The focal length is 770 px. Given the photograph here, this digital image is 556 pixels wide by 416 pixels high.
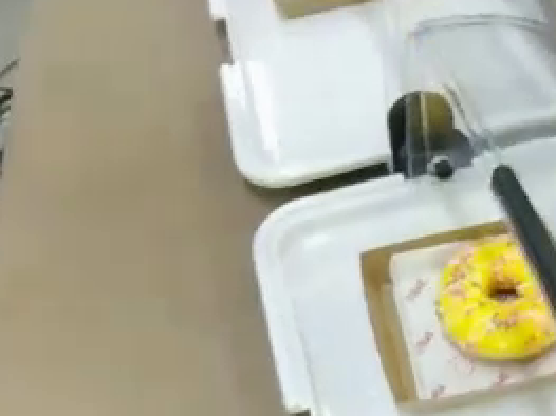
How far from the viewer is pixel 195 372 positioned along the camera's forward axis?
54.4 centimetres

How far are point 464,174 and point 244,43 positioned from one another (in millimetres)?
313

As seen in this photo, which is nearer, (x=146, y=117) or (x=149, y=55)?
(x=146, y=117)

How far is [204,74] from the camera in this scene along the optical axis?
2.581 feet

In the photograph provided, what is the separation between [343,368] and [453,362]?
0.245 feet

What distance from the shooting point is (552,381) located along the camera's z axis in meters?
0.460

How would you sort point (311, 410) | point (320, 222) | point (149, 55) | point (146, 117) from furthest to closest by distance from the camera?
point (149, 55) > point (146, 117) > point (320, 222) > point (311, 410)

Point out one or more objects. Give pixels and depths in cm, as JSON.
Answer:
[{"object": "yellow donut", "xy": [495, 300], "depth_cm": 48.7}]

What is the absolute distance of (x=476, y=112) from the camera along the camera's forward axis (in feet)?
1.306

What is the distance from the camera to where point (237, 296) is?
1.912ft

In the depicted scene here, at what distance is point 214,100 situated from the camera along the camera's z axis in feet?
2.477

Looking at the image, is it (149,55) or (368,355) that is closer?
(368,355)

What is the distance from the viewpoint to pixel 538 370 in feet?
1.549

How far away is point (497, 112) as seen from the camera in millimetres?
390

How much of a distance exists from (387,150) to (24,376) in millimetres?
344

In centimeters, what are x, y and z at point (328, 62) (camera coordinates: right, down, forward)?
(4.8, -14.4, 74.6)

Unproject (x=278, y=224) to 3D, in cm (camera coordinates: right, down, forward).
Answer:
(0.0, 1.3, 58.9)

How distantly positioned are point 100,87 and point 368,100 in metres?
0.303
